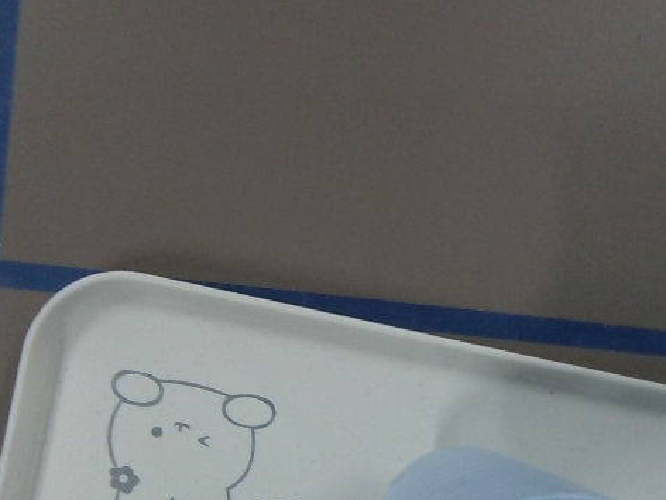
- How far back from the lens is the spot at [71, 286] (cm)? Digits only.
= 23
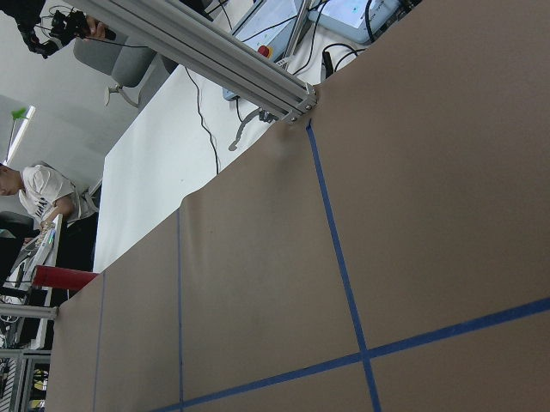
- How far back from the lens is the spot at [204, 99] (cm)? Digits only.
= 116
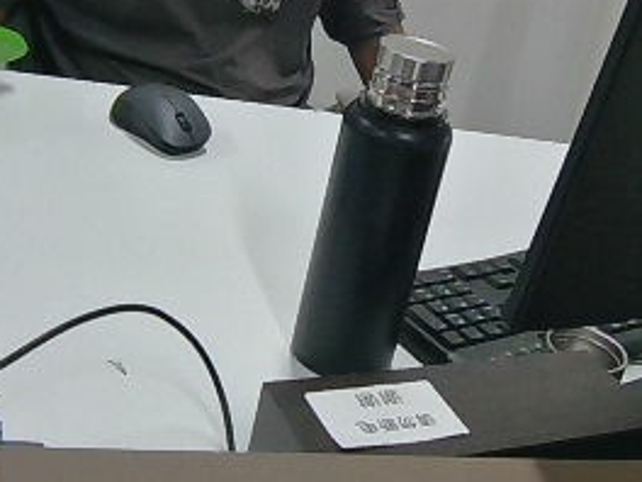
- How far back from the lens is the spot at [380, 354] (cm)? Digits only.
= 75
